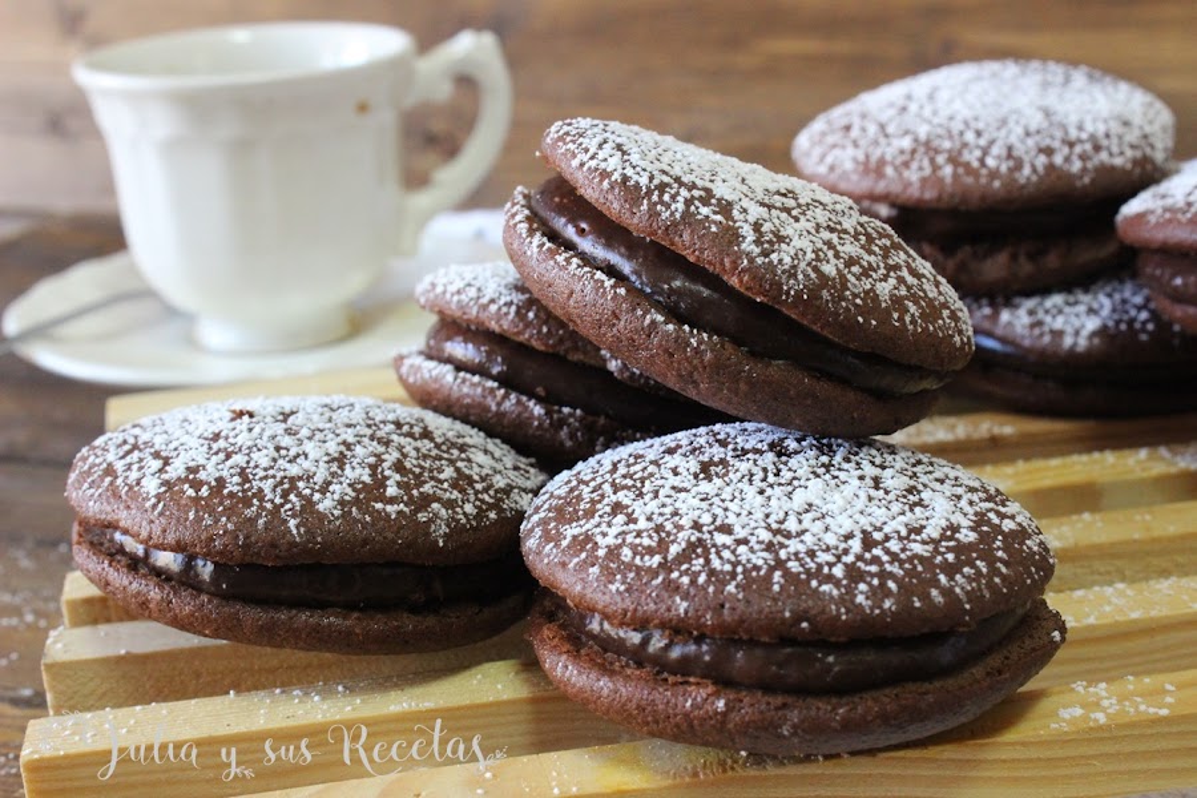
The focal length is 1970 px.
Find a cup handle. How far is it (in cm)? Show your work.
Pixel: (482, 137)
Edges: (410, 252), (482, 31)
Size in the image = sqrt((482 - 410)**2 + (252 - 31)**2) = 232 px
True size ~ 5.7 cm
Distance = focal length * true size / size in the image = 1970 * 5.7 / 232 = 48.4 cm
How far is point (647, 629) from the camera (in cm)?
27.1
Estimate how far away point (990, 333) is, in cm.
37.4
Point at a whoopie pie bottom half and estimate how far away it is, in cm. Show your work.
Pixel: (785, 591)
Edges: (533, 575), (1060, 619)
Size in the image = sqrt((1060 - 533)**2 + (619 - 575)**2) = 529 px
True size ~ 7.2 cm
Distance = focal length * true size / size in the image = 1970 * 7.2 / 529 = 26.8 cm
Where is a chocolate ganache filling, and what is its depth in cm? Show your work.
Pixel: (789, 656)
Edges: (541, 608), (1004, 636)
Size in the image = sqrt((1004 - 541)**2 + (636 - 608)**2) = 464 px
True size ~ 6.2 cm
Distance = focal length * true size / size in the image = 1970 * 6.2 / 464 = 26.3 cm
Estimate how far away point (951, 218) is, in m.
0.373
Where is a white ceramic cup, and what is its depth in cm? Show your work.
Pixel: (279, 165)
Edges: (120, 209), (511, 101)
Size in the image = sqrt((511 - 120)**2 + (209 - 101)**2) = 406 px
True size ~ 9.2 cm
Distance = focal length * true size / size in the image = 1970 * 9.2 / 406 = 44.6 cm
